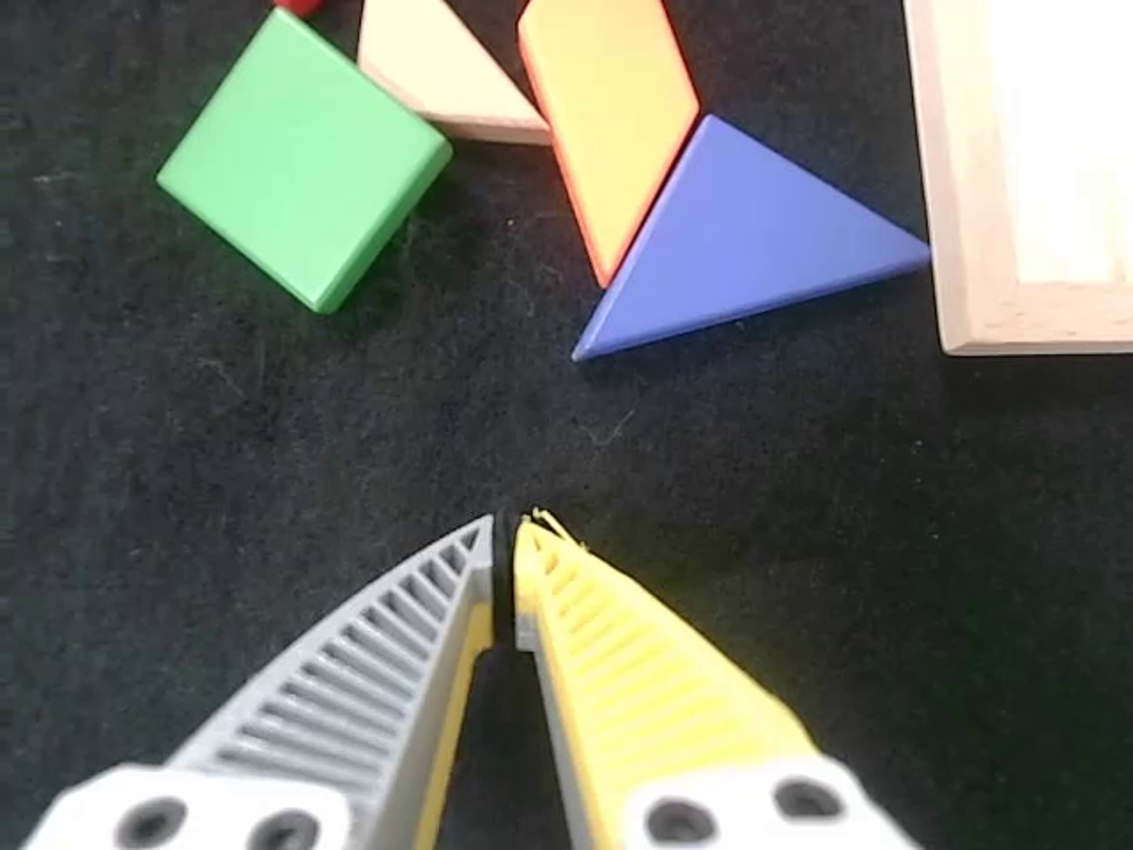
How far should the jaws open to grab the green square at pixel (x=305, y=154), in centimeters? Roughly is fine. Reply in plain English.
From the image, the width of the green square at pixel (x=305, y=154) is estimated at 4 centimeters.
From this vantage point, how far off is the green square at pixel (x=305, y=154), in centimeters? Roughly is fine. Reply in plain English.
Relative to the camera, the green square at pixel (x=305, y=154) sits at a depth of 13 centimeters.
